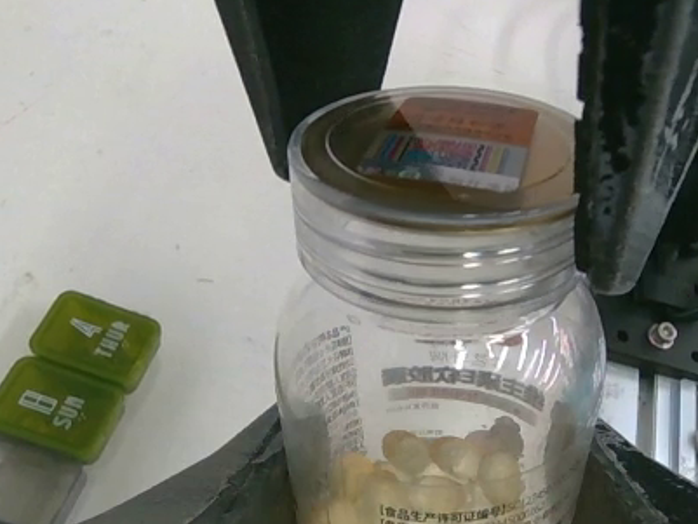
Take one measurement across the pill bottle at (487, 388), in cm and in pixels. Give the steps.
True size: about 4.7 cm
Opposite edges: (277, 388), (601, 388)
Size in pixels = 601 - 277 = 324 px
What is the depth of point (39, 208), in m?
0.295
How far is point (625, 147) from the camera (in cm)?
6.4
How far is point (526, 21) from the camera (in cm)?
42.4
